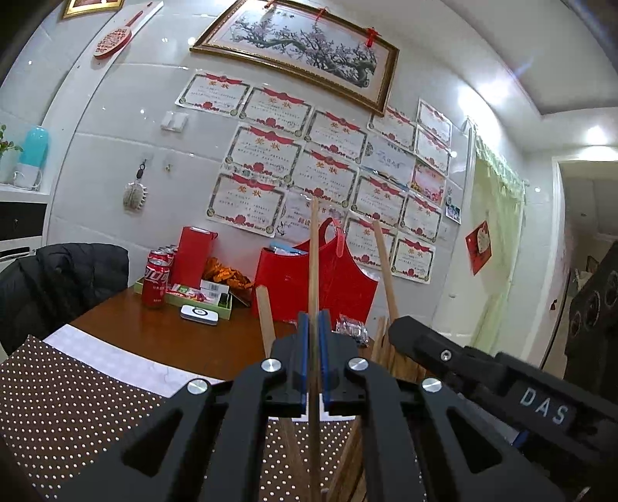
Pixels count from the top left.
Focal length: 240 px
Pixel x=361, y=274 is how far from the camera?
78.6 cm
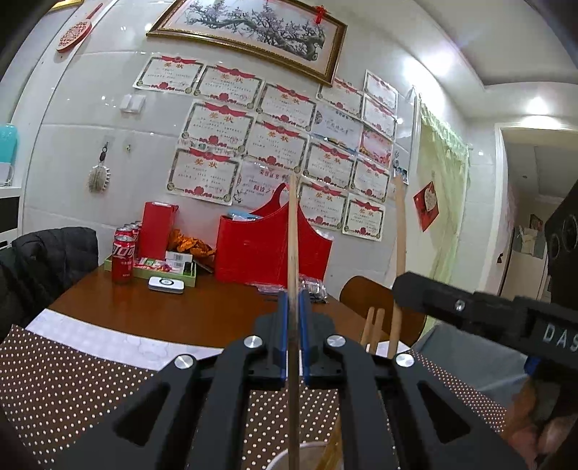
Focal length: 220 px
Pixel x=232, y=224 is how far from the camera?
68.6 cm
